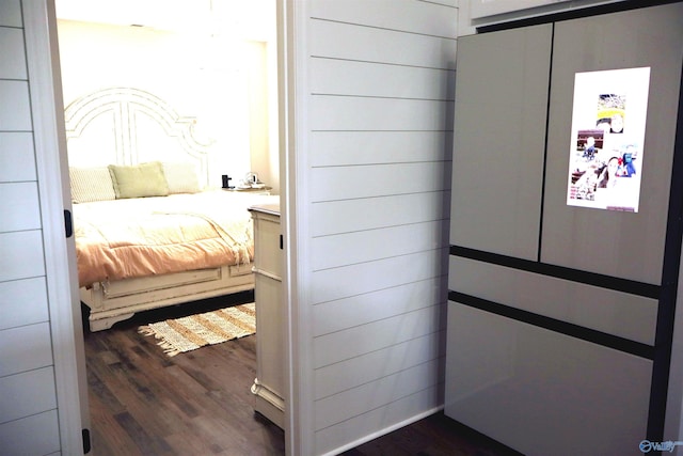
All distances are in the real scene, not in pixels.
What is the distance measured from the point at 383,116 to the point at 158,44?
441 cm

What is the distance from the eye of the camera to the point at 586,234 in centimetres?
206

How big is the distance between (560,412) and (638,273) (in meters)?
0.65

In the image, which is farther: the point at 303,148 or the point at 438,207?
the point at 438,207

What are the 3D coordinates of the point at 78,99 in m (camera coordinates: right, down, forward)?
(-2.62, -1.27, 5.49)

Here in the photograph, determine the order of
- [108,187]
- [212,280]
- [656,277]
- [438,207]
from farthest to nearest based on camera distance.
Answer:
[108,187]
[212,280]
[438,207]
[656,277]

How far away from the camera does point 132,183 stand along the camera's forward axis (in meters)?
5.47

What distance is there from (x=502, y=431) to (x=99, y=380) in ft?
7.25

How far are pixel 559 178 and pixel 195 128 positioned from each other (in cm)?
496

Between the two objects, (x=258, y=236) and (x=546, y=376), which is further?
(x=258, y=236)

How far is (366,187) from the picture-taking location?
7.82 feet

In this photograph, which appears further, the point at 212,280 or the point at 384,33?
the point at 212,280

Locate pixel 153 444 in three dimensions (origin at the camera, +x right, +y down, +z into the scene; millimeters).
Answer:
(-864, 994, 2529)

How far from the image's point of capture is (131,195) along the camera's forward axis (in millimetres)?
5457

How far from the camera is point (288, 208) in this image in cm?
223

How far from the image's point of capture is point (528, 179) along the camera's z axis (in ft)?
7.28

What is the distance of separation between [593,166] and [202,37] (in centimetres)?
526

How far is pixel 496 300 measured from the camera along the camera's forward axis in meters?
2.39

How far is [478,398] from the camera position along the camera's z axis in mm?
2502

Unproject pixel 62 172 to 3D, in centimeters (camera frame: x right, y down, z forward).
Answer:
(-92, -18, 181)

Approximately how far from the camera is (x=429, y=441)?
2.55 metres

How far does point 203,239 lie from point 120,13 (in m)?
2.55

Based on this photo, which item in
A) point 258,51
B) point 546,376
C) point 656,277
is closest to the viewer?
point 656,277
